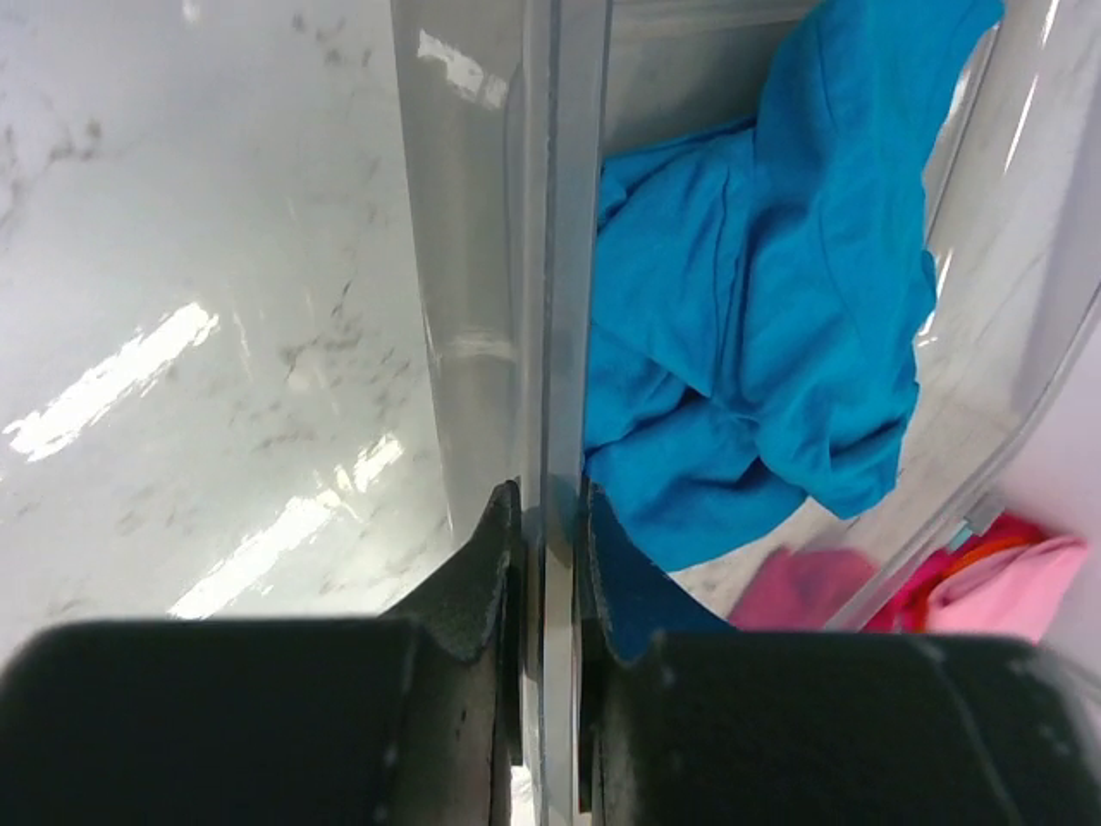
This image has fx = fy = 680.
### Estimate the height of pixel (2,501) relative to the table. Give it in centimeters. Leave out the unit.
0.0

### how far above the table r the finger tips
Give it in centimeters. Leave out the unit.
9.1

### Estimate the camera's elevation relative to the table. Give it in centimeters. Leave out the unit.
18.5

